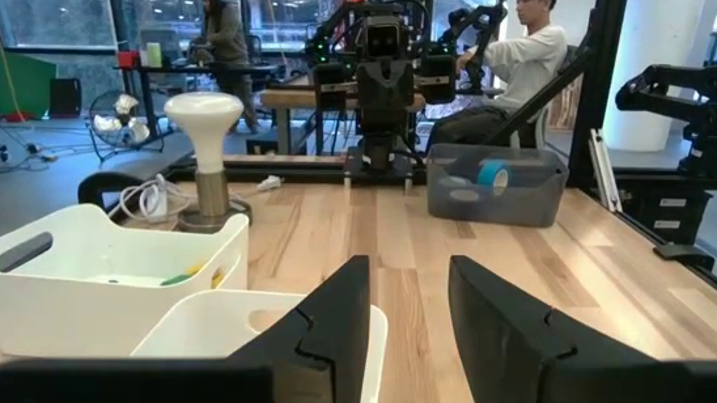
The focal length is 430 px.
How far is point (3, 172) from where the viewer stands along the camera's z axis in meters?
3.441

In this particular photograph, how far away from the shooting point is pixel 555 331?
0.214 ft

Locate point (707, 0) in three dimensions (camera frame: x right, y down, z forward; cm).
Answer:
(280.0, -161.3, 326.1)

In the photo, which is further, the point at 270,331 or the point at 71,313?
the point at 71,313

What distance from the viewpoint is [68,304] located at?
12.29 inches

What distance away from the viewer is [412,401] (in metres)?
0.304

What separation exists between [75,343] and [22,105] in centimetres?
492.1

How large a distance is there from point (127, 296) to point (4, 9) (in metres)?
5.671

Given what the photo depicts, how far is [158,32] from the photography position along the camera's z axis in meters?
4.162

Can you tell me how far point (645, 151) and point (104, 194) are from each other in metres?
4.248

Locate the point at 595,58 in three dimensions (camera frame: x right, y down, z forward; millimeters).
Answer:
(390, -235, 675)

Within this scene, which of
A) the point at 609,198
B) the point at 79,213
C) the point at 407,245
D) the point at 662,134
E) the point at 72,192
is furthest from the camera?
the point at 662,134

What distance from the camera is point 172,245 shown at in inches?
17.31

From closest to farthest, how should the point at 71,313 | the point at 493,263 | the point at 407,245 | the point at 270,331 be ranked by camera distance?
1. the point at 270,331
2. the point at 71,313
3. the point at 493,263
4. the point at 407,245

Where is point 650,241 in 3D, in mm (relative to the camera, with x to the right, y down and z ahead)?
(390, 53, 547)

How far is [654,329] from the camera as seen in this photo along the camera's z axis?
37.5 cm

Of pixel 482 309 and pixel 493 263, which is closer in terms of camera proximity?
pixel 482 309

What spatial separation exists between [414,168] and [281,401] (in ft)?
2.460

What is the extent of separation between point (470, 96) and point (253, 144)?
127.5 centimetres

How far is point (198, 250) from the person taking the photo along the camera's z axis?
17.18 inches

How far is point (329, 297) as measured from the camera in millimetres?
79

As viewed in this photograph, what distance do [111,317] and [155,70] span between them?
3977 millimetres

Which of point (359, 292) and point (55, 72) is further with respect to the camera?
point (55, 72)
